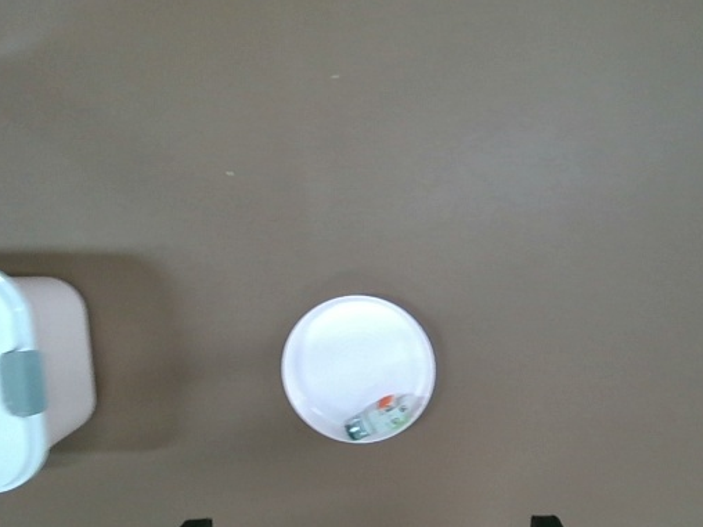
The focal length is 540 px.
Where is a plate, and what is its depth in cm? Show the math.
Location: (357, 350)
Opposite edges: (282, 370), (435, 370)
Span in pixels = 435 − 282 = 153 px
True span ≈ 18.6 cm
Depth = focal length × true span / span in pixels = 540 × 18.6 / 153 = 65.6 cm
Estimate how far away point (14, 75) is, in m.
0.625
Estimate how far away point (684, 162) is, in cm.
61.8
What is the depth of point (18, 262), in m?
0.662
